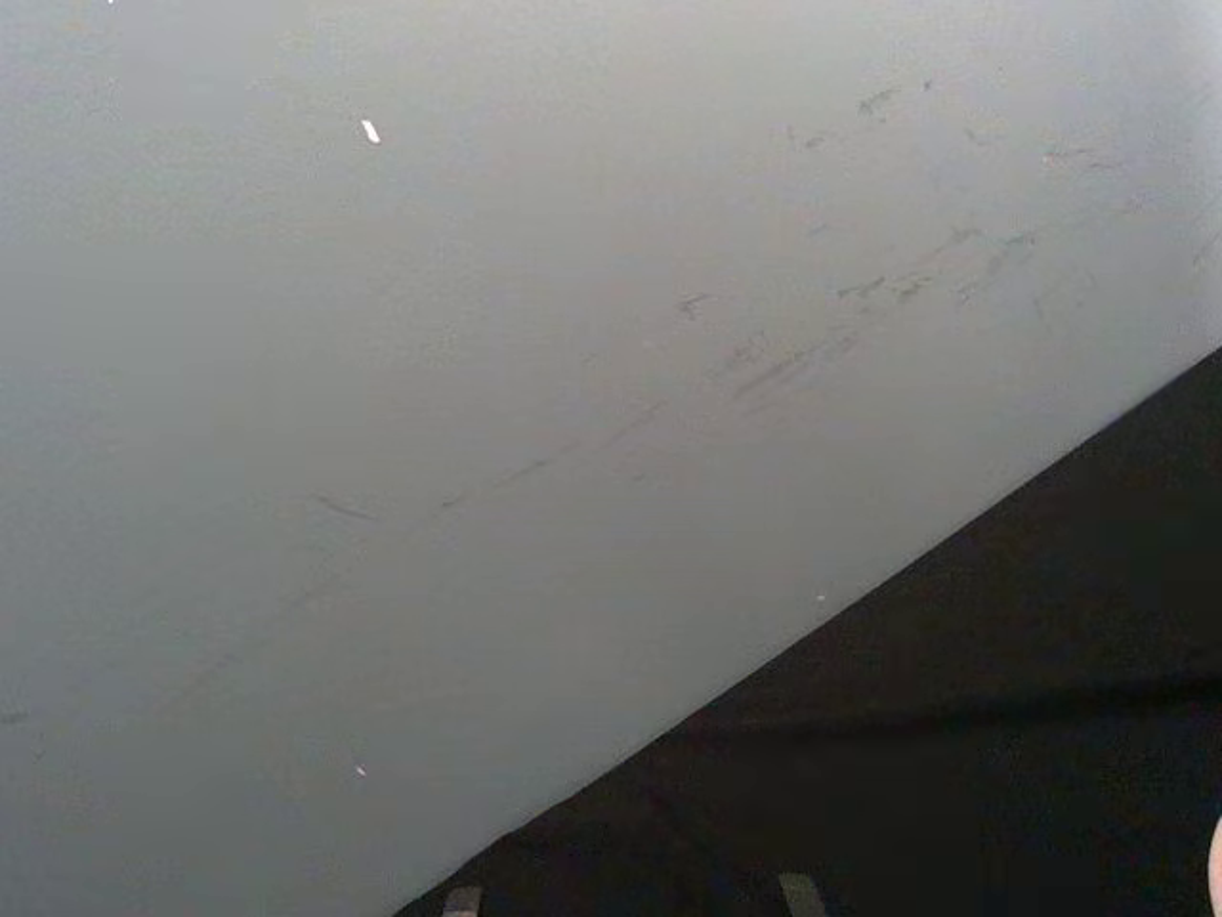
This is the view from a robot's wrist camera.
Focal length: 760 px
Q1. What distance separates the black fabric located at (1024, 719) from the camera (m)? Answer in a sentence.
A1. It's about 0.285 m away.

